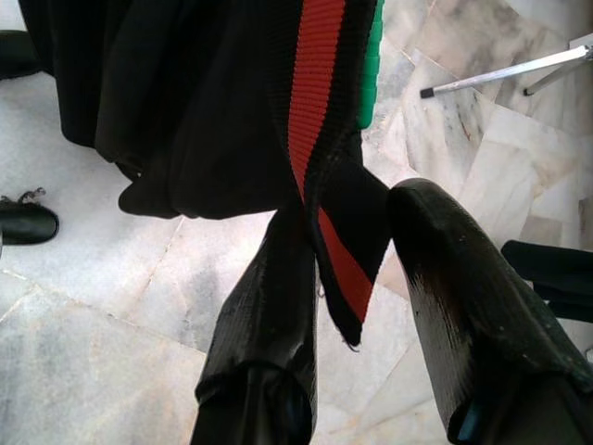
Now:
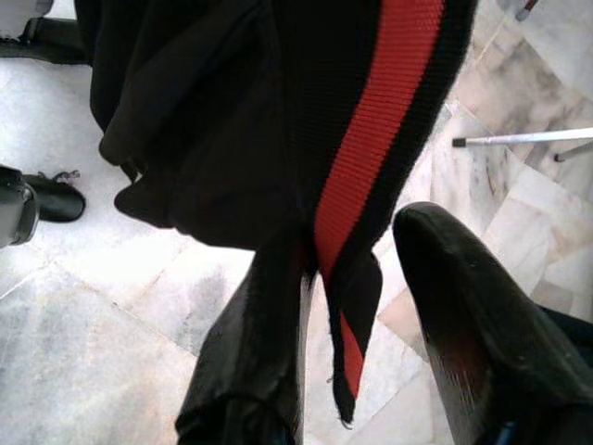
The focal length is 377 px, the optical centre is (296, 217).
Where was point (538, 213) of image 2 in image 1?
[516, 150]
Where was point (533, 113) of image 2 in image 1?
[495, 51]
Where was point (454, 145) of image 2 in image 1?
[422, 96]
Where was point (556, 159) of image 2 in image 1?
[525, 94]
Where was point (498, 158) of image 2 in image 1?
[468, 103]
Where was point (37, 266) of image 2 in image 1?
[21, 292]
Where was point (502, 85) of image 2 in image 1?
[461, 28]
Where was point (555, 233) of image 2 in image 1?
[535, 167]
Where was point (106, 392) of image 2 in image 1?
[119, 403]
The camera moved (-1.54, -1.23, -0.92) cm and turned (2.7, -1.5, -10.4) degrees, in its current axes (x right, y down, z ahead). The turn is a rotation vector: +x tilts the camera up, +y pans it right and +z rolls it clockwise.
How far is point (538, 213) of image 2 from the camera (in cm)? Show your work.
In image 1: (516, 150)
Lens distortion: small
Without the rotation = (516, 150) rotated by (-2.7, 1.5, 10.4) degrees = (535, 209)
Disparity in y = 209 - 213 = -4 px, too small to triangulate
Depth: about 116.3 cm
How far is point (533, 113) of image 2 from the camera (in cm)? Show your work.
In image 1: (495, 51)
Lens distortion: small
Without the rotation = (495, 51) rotated by (-2.7, 1.5, 10.4) degrees = (529, 108)
Disparity in y = 108 - 113 = -5 px, too small to triangulate
Depth: about 112.1 cm
